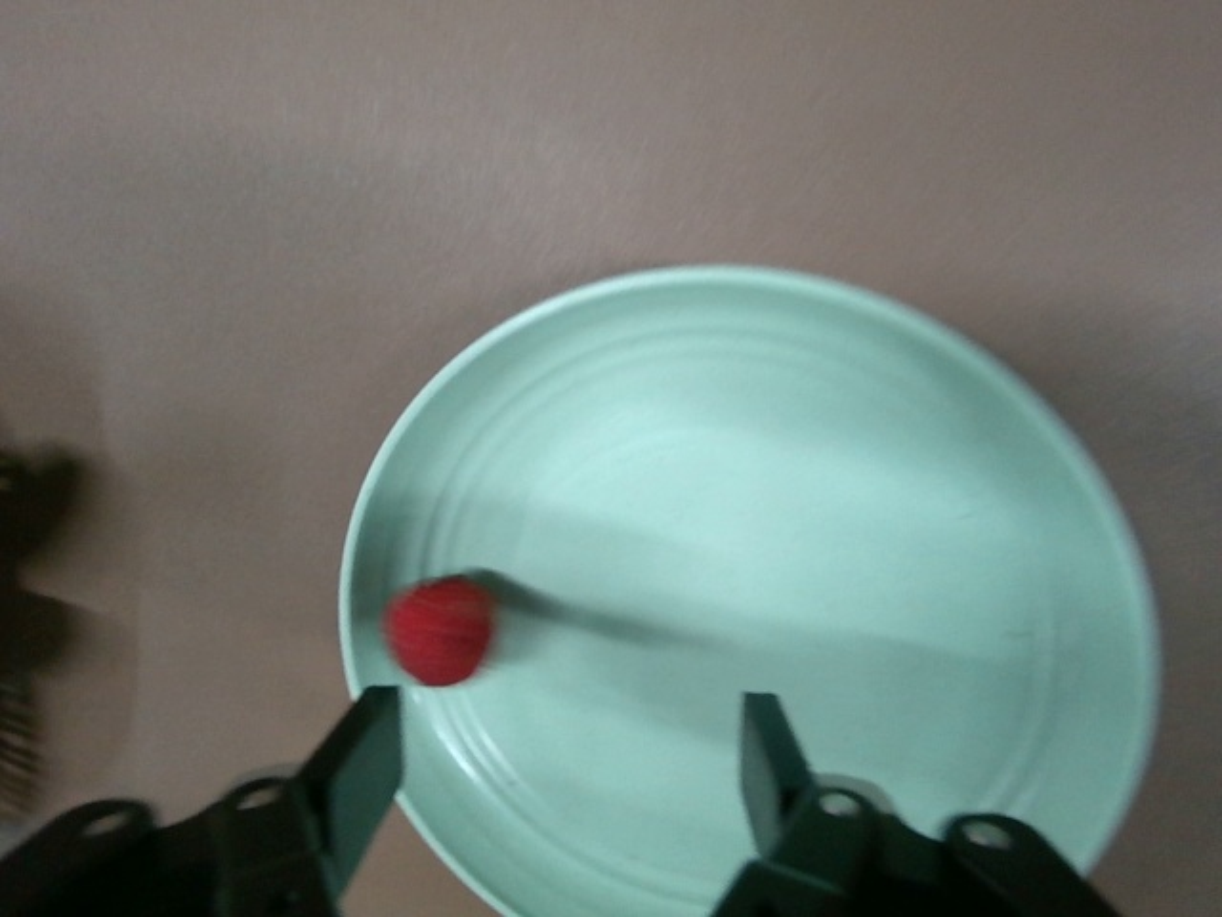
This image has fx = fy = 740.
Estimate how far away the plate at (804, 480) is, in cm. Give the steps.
Actual size ≈ 19.4 cm
Opposite edges: (340, 634), (1134, 539)
Apparent size = √((1134 − 340)² + (634 − 539)²) = 800 px
Distance from the camera = focal length × actual size ÷ apparent size = 740 × 19.4 ÷ 800 = 17.9 cm
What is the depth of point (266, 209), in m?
0.210
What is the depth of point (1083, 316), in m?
0.171
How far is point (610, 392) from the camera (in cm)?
19.2
